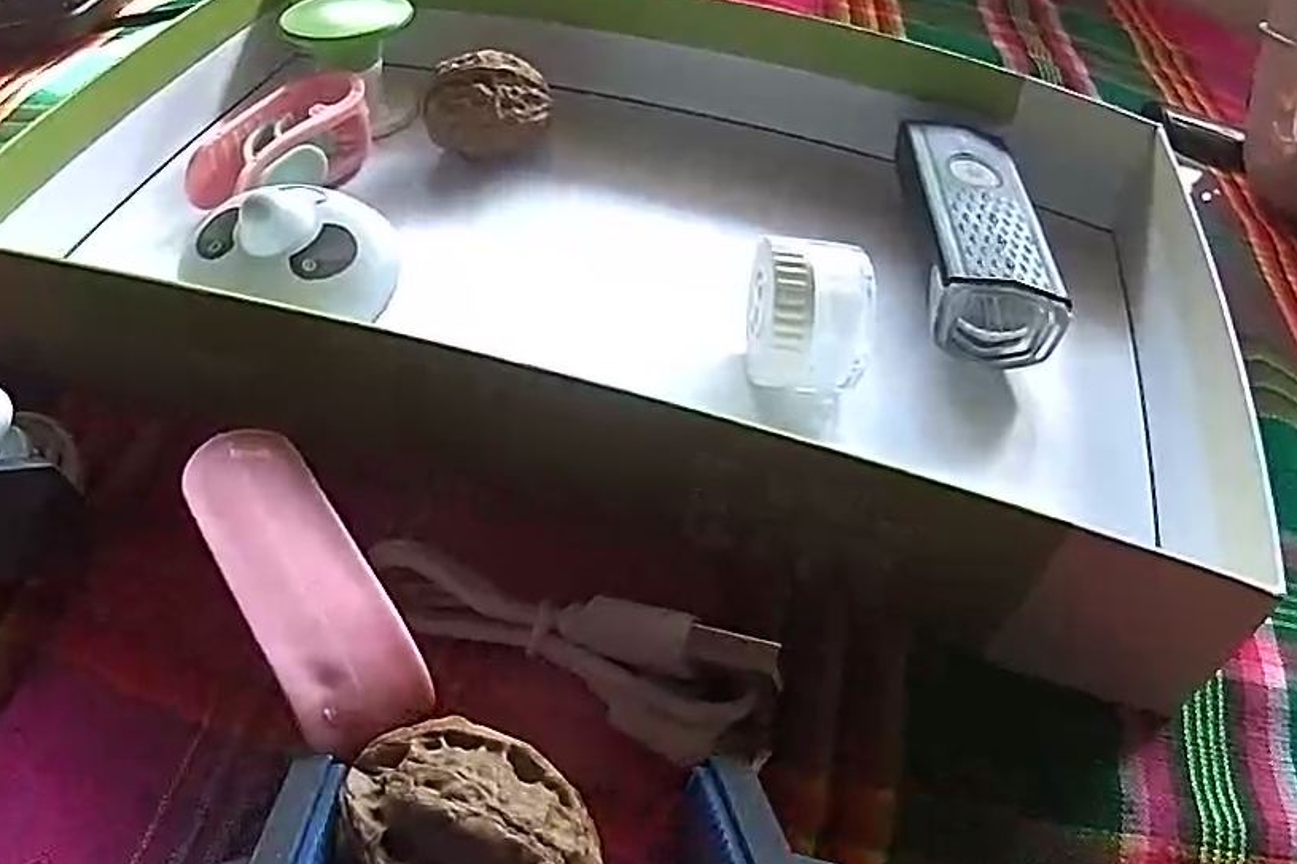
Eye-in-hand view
Question: will need to grip the pink case, how wide is it
Use cm.
Answer: 1.7cm.

Question: Please tell me the depth of the shallow green box as seen from the camera. Use cm.
Answer: 10.6cm.

Question: Depth estimate for the pink case, please. Use cm.
Answer: 12.0cm.

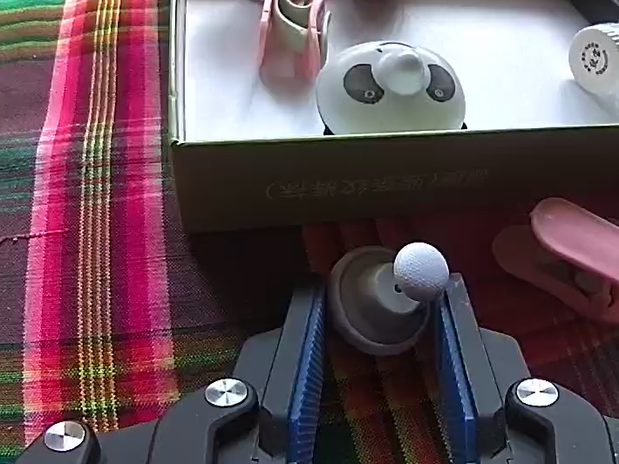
Question: will need to grip the white ball, how wide is it
Use cm.
Answer: 1.1cm.

Question: Please tell me the depth of the pink clip as seen from the camera. Use cm.
Answer: 17.3cm.

Question: Depth estimate for the white ball, please. Use cm.
Answer: 10.3cm.

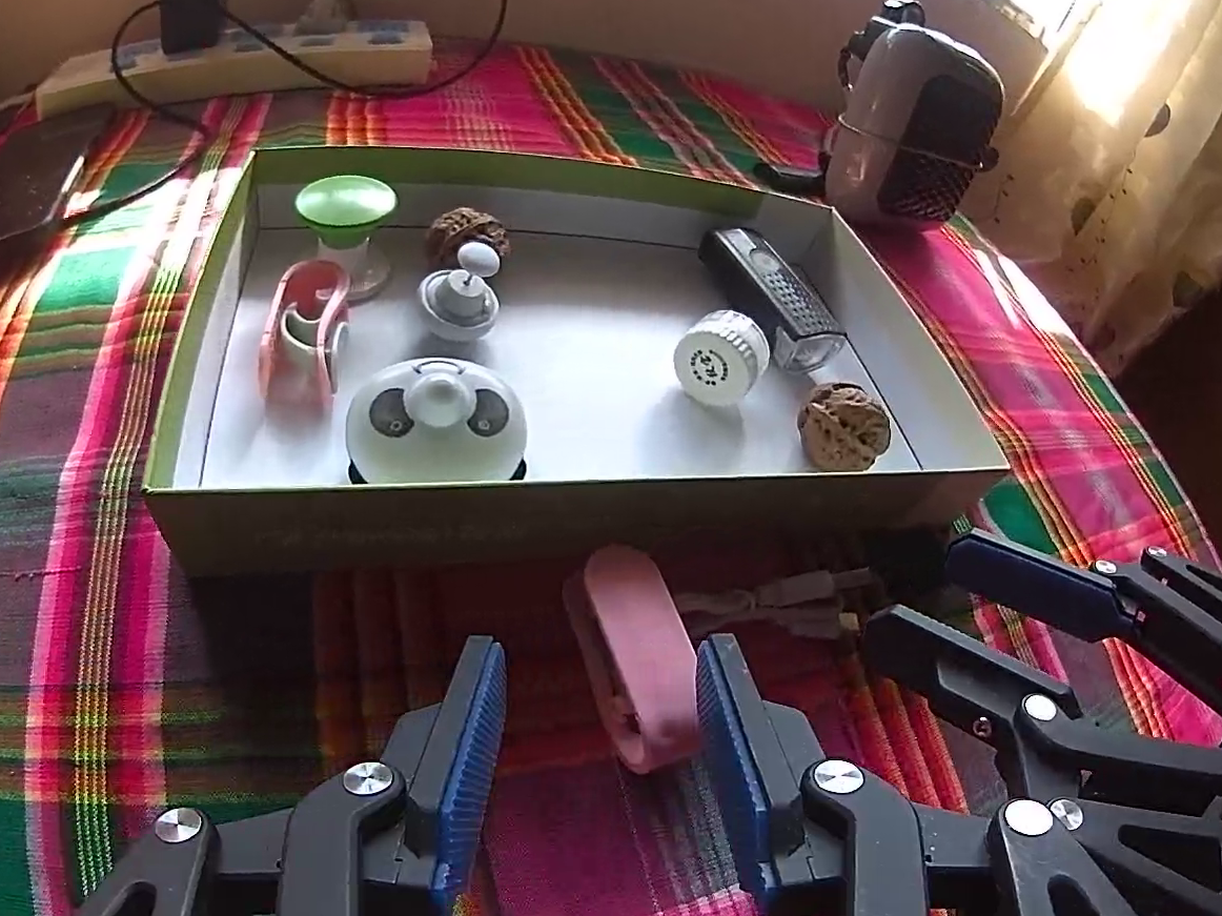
Question: will need to grip the pink clip, how wide is it
Use cm.
Answer: 2.3cm.

Question: Please tell me the depth of the pink clip as seen from the camera. Use cm.
Answer: 12.6cm.

Question: Depth estimate for the shallow box, please. Use cm.
Answer: 13.7cm.

